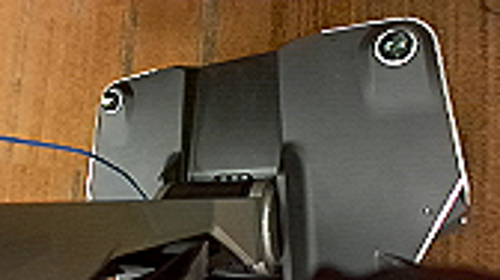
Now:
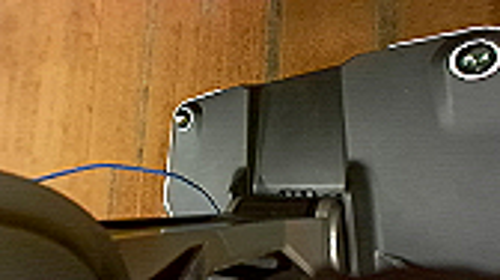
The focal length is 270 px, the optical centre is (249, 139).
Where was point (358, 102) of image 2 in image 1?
[293, 85]
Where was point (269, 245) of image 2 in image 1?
[196, 226]
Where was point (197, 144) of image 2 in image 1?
[127, 128]
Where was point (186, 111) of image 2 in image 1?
[114, 93]
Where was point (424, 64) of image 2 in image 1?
[352, 49]
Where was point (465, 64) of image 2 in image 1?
[388, 49]
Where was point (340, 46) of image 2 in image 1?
[280, 36]
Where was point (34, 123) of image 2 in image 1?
out of view
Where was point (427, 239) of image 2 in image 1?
[353, 216]
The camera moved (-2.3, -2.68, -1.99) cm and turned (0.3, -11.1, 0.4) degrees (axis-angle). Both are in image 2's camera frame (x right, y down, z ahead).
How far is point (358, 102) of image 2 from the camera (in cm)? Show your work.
In image 1: (293, 85)
Lens distortion: small
With the camera's turn undone = (293, 85) rotated by (-0.3, 11.1, -0.4) degrees = (349, 83)
Shift in y = 83 - 102 = -19 px
Pixels from centre = 83 - 139 = -56 px
Depth = (focal length * move down - pixels from centre * move ahead) / shift = (270 * (-2.68) - (-56) * (-1.99)) / (-19) = (-723.6 - 111.44) / (-19) = -835.04 / (-19) = 43.9 cm
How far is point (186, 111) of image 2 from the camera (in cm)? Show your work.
In image 1: (114, 93)
Lens distortion: small
With the camera's turn undone = (114, 93) rotated by (-0.3, 11.1, -0.4) degrees = (174, 98)
Shift in y = 98 - 111 = -13 px
Pixels from centre = 98 - 139 = -41 px
Depth = (focal length * move down - pixels from centre * move ahead) / shift = (270 * (-2.68) - (-41) * (-1.99)) / (-13) = (-723.6 - 81.59) / (-13) = -805.19 / (-13) = 61.9 cm
